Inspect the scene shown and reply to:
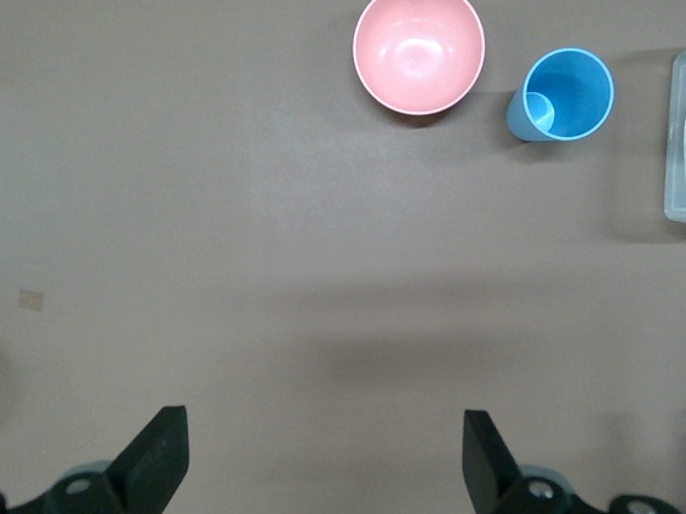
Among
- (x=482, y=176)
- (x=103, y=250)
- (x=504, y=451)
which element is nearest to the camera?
(x=504, y=451)

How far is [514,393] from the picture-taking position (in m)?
0.560

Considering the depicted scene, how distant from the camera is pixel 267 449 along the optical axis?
58.8cm

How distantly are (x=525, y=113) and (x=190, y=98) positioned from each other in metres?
0.370

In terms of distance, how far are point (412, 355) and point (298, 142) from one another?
11.26 inches

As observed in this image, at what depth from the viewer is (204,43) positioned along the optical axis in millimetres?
538

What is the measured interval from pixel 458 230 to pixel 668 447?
0.371 meters

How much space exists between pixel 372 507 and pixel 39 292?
0.489m

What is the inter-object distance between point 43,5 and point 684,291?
81.9 cm

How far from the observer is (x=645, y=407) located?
1.810 ft

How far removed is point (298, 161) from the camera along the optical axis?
546 mm

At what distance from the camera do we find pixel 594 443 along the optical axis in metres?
0.560

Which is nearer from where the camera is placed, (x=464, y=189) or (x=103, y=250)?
(x=464, y=189)

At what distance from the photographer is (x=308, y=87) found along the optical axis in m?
0.537

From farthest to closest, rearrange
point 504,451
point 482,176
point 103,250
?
point 103,250 > point 482,176 > point 504,451

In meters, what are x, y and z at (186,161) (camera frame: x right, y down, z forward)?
(-0.184, -0.112, 0.555)

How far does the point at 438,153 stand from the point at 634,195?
233 millimetres

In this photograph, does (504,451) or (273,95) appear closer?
(504,451)

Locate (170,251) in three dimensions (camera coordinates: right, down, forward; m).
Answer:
(-0.206, -0.007, 0.568)

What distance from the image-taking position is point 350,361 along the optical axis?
0.568 m

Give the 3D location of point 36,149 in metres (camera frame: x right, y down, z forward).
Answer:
(-0.364, -0.128, 0.564)

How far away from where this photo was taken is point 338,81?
0.534 meters
